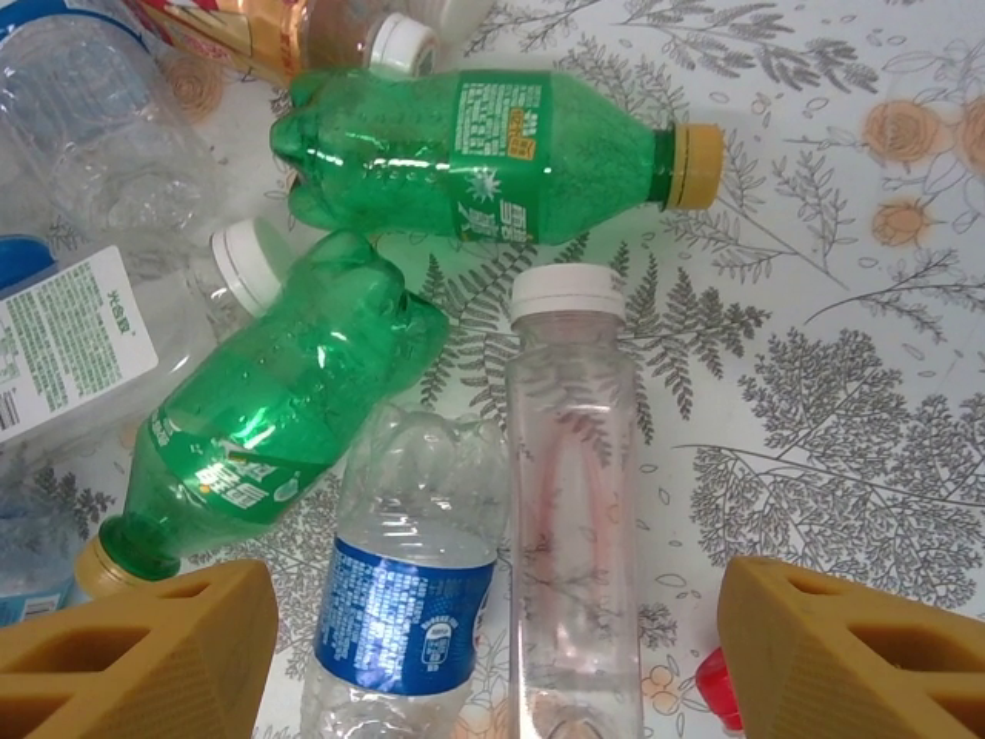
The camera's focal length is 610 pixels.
For someone opposite the camera, to bring the white-cap bottle @ (x=574, y=508) closer to the blue-label bottle @ (x=408, y=602), should I say move it to your right or left?
[1] left
[2] right
2

If you're looking at the white-cap bottle @ (x=574, y=508) in the image and want to look at the blue-label bottle @ (x=408, y=602) next, which way do you shift your gaze, right or left?
[1] right
[2] left
2

